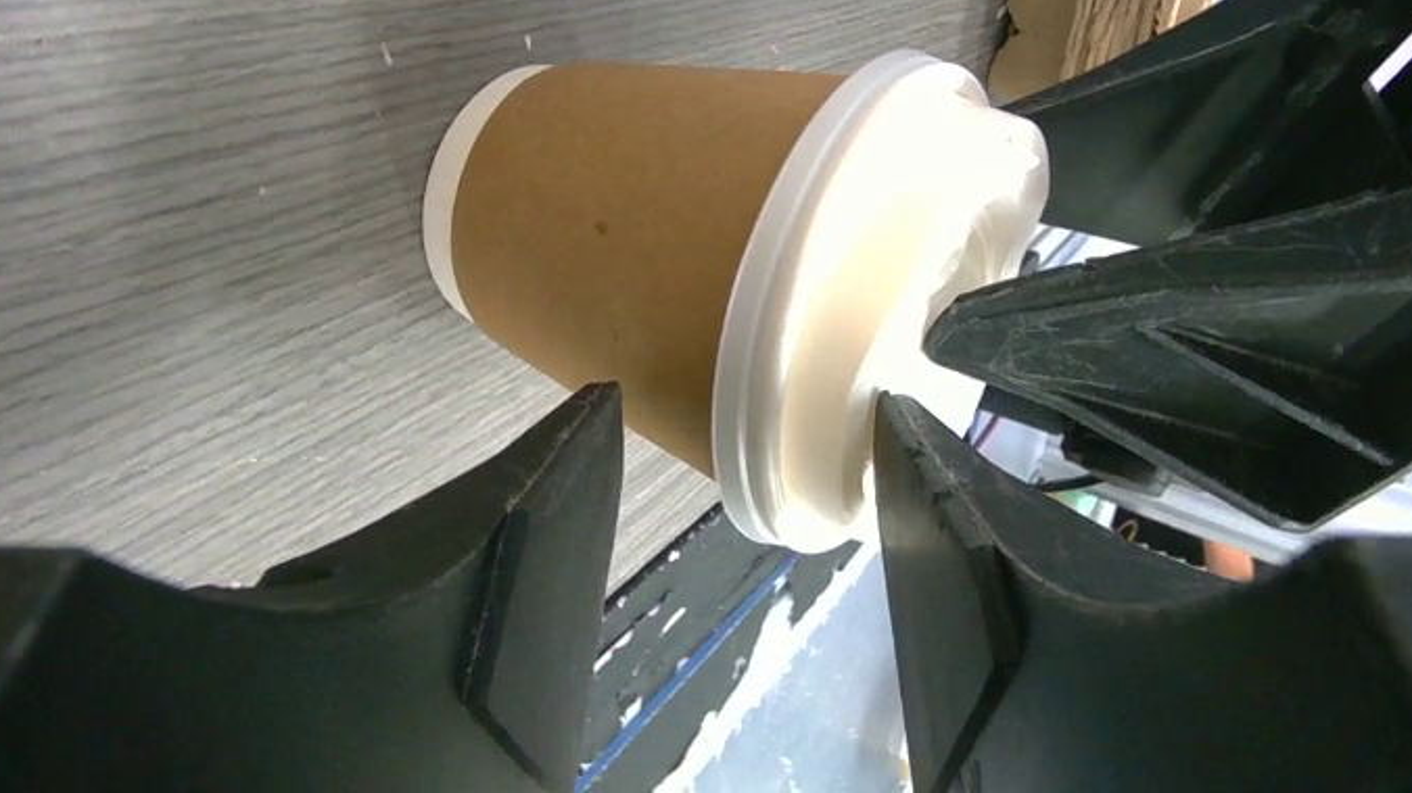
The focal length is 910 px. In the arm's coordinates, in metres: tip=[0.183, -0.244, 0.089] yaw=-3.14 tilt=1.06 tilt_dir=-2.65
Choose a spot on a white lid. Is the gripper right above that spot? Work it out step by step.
White lid: at (909, 193)
Going straight down, the gripper lands at: (520, 328)
Error right in the image ≈ 0.012 m
Error up in the image ≈ 0.037 m
Image right, in the arm's axes = (cos(yaw), sin(yaw)) = (cos(-3.14), sin(-3.14)) = (-1.000, -0.002)
Image up, in the arm's axes = (-sin(yaw), cos(yaw)) = (0.002, -1.000)
Move = error right · image right + error up · image up = 0.012 · (-1.000, -0.002) + 0.037 · (0.002, -1.000) = (-0.012, -0.037) m
Goal = tip + move = (0.183, -0.244) + (-0.012, -0.037) = (0.171, -0.281) m
Distance to move = √((-0.012)² + (-0.037)²) = 0.039 m
Lined up (within 0.02 m)? 0.039 ≥ 0.02, so no
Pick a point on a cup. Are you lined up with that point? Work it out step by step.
Cup: at (711, 230)
Going straight down, the gripper lands at: (520, 328)
Error right in the image ≈ -0.002 m
Error up in the image ≈ 0.030 m
Image right, in the arm's axes = (cos(yaw), sin(yaw)) = (cos(-3.14), sin(-3.14)) = (-1.000, -0.002)
Image up, in the arm's axes = (-sin(yaw), cos(yaw)) = (0.002, -1.000)
Move = error right · image right + error up · image up = -0.002 · (-1.000, -0.002) + 0.030 · (0.002, -1.000) = (0.002, -0.030) m
Goal = tip + move = (0.183, -0.244) + (0.002, -0.030) = (0.185, -0.274) m
Distance to move = √(0.002² + (-0.030)²) = 0.030 m
Lined up (within 0.02 m)? 0.030 ≥ 0.02, so no
